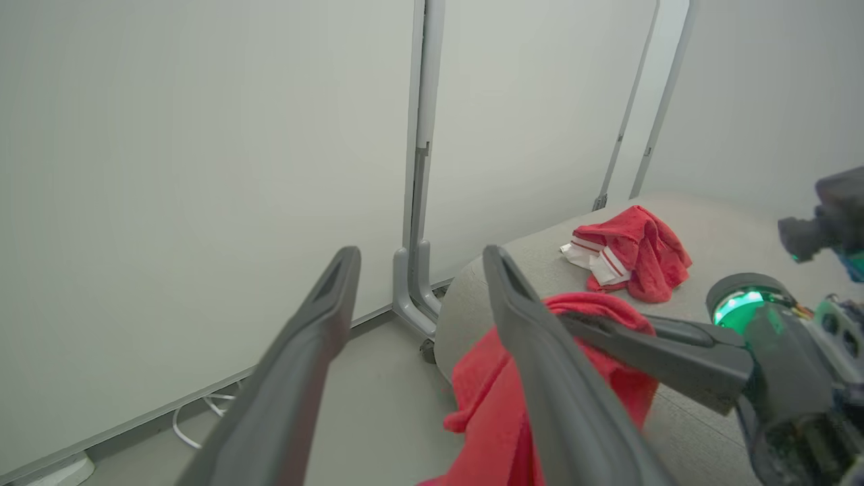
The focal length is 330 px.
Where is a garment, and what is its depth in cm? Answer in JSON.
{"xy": [631, 252], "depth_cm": 43.4}
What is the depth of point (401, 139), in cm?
69.9
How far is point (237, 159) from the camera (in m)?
0.51
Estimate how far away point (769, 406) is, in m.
0.11
